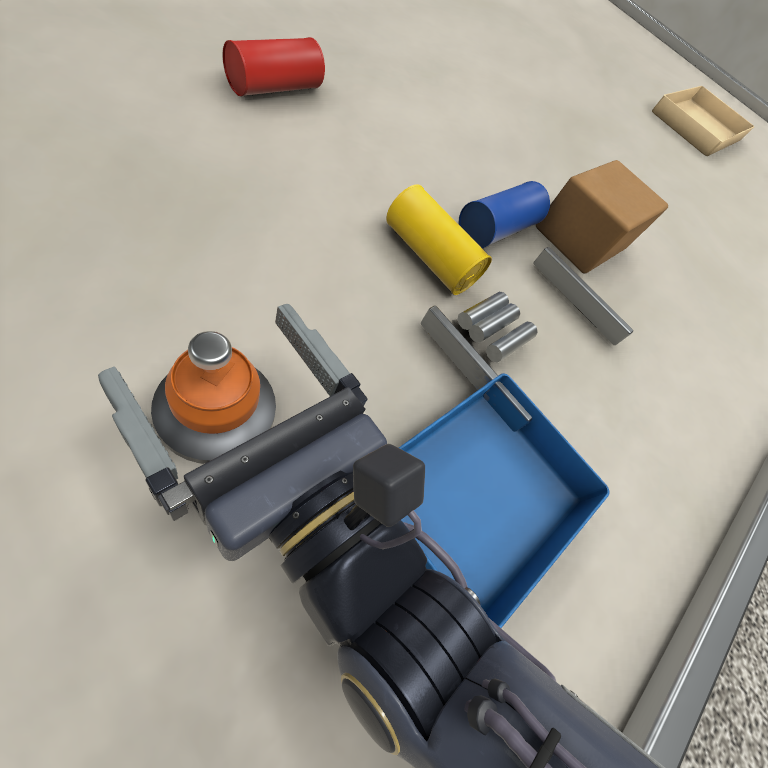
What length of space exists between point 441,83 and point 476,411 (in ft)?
2.263

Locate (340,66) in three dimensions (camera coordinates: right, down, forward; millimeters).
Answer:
(-74, -540, 715)

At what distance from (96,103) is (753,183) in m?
1.346

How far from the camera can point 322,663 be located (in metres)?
0.305

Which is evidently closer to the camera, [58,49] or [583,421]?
[583,421]

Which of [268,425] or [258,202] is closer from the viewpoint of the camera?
[268,425]

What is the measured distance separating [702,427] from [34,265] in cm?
76.8

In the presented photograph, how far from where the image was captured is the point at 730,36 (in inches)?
169.88

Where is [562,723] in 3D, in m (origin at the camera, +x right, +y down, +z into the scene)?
(0.074, 0.141, 0.175)

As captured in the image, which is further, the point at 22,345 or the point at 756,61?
the point at 756,61

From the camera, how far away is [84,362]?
358 millimetres

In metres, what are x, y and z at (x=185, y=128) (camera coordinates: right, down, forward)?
(-0.251, -0.323, 0.531)

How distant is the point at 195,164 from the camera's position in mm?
506

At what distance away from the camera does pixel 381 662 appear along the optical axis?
198 millimetres

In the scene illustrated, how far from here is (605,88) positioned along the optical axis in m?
1.031

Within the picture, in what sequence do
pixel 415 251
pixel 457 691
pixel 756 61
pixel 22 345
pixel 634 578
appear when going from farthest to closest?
pixel 756 61 > pixel 415 251 > pixel 634 578 > pixel 22 345 > pixel 457 691

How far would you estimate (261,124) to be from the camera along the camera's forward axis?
57.9 cm

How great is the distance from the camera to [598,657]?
1.195ft

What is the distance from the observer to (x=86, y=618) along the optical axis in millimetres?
279

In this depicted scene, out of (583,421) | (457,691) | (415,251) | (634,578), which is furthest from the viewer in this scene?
(415,251)

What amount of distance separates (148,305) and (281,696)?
346 mm

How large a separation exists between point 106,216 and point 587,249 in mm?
605

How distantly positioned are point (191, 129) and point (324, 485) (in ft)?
1.732
